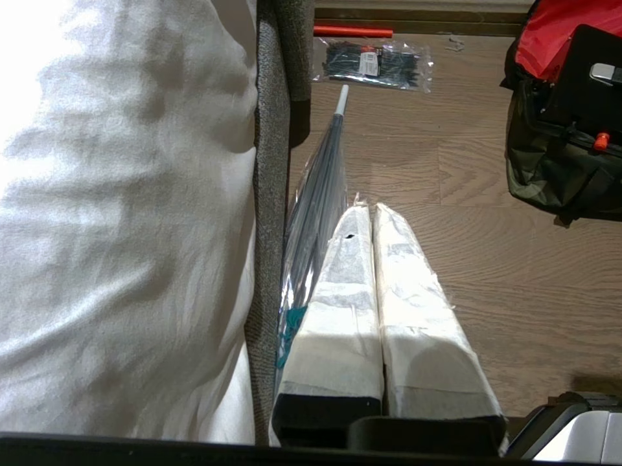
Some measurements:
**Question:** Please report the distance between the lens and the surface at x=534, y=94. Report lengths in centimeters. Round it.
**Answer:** 66 cm

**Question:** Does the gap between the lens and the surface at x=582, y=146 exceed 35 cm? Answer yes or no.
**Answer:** yes

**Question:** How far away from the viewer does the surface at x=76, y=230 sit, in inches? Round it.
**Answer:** 6 in

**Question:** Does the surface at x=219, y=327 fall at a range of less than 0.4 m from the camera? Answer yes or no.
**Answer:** yes

